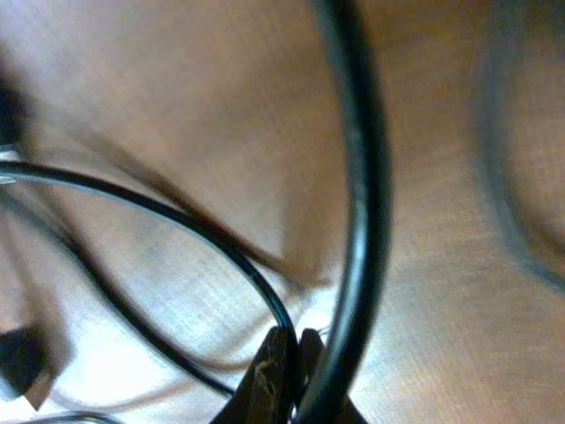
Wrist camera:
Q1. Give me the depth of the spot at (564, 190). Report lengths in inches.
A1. 3.2 inches.

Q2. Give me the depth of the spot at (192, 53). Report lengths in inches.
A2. 3.0 inches.

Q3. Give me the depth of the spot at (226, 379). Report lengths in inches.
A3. 5.1 inches.

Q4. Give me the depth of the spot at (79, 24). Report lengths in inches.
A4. 3.0 inches.

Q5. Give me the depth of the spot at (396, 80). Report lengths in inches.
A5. 2.9 inches.

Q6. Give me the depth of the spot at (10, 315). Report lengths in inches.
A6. 4.9 inches.

